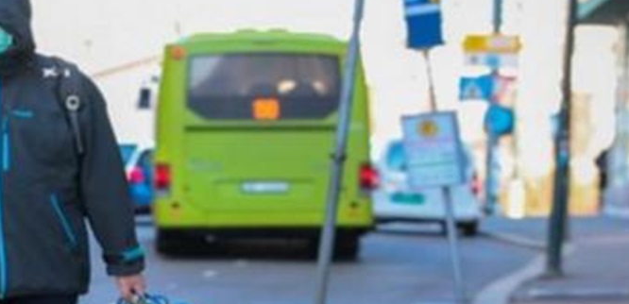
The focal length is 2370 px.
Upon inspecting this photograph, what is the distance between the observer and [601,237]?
4134 cm

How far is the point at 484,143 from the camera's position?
62.9 metres

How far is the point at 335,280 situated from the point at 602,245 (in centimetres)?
1162

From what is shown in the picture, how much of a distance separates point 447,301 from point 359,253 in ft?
29.6

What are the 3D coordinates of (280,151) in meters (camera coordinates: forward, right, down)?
(30.19, -0.44, -0.01)

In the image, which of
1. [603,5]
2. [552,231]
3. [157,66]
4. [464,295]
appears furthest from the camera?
[603,5]

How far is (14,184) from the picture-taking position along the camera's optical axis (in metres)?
6.90

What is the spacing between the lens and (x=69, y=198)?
23.1 ft

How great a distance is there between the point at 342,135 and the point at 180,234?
1597 centimetres

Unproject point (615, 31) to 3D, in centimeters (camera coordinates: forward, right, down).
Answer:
(6057, 764, -306)

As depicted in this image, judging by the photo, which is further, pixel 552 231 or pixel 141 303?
pixel 552 231

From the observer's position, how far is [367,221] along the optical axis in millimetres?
29776

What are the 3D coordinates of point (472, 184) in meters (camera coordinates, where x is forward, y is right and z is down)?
(42.56, 2.83, 0.58)

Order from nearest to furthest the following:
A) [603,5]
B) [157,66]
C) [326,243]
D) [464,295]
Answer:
1. [326,243]
2. [464,295]
3. [157,66]
4. [603,5]

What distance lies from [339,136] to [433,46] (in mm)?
3522

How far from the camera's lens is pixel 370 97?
32.7 meters

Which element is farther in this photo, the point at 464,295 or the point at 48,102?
the point at 464,295

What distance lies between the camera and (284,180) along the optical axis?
1188 inches

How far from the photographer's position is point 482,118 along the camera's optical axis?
5015 centimetres

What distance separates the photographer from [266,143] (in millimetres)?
30199

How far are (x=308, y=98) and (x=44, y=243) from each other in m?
23.6

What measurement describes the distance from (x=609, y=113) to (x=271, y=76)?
32.3m

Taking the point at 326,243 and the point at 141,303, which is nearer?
the point at 141,303
